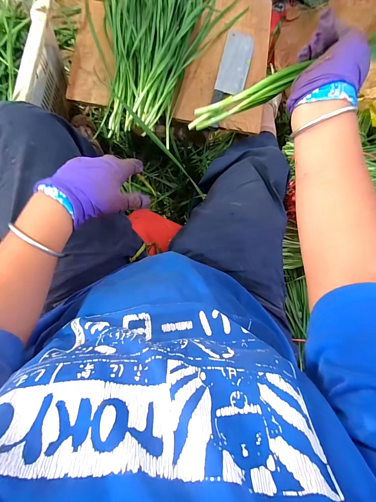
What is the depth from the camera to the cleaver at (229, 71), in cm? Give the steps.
Opposite edges: (235, 30), (218, 101)
Physical size across the line of sight ~ 17.6 cm
Size in the image = sqrt((235 - 218)**2 + (101 - 30)**2) = 73 px
Focal length ~ 270 px
Distance = focal length * physical size / size in the image = 270 * 17.6 / 73 = 65.1 cm
